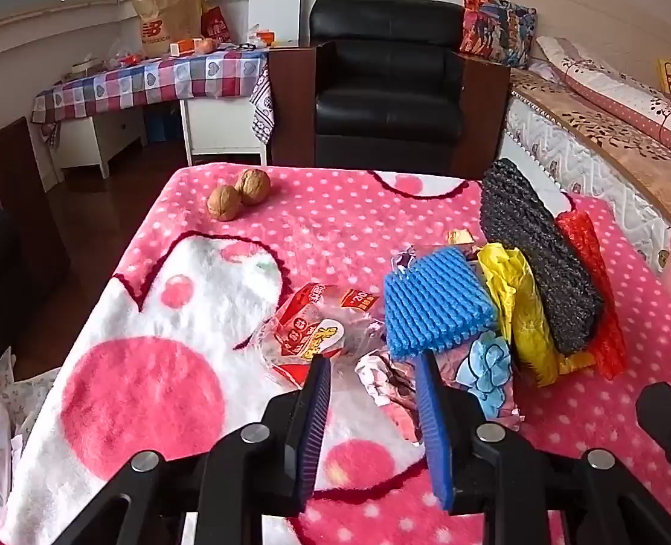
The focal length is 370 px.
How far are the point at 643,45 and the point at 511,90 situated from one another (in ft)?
4.205

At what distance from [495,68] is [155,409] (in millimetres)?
1418

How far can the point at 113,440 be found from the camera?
0.545ft

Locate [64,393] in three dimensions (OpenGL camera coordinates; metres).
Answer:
(-0.173, -0.075, -0.179)

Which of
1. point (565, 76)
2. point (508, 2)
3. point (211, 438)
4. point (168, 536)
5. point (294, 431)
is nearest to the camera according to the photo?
point (168, 536)

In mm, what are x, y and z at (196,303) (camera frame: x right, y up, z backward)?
(-100, -22, -254)

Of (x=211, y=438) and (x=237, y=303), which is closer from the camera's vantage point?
(x=211, y=438)

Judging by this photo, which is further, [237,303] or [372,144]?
[372,144]

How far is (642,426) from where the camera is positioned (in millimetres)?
88

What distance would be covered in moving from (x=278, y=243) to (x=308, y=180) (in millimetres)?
103

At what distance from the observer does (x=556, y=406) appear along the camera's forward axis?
188mm

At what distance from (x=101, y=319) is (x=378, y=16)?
180.2cm

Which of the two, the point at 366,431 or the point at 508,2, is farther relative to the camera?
the point at 508,2

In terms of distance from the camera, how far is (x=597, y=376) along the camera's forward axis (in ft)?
0.658

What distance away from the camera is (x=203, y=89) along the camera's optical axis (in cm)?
129.9

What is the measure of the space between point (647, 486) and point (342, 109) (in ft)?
4.500

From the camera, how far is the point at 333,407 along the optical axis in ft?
0.639

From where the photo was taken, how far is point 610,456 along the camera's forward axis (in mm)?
58

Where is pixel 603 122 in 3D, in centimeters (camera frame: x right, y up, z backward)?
(73.5, 42.1, -77.7)

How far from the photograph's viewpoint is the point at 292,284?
0.273 metres

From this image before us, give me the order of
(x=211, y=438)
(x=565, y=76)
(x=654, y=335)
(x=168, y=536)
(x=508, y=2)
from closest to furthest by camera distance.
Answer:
1. (x=168, y=536)
2. (x=211, y=438)
3. (x=654, y=335)
4. (x=565, y=76)
5. (x=508, y=2)

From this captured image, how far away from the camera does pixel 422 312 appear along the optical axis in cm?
19.2

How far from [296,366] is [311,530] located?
87mm
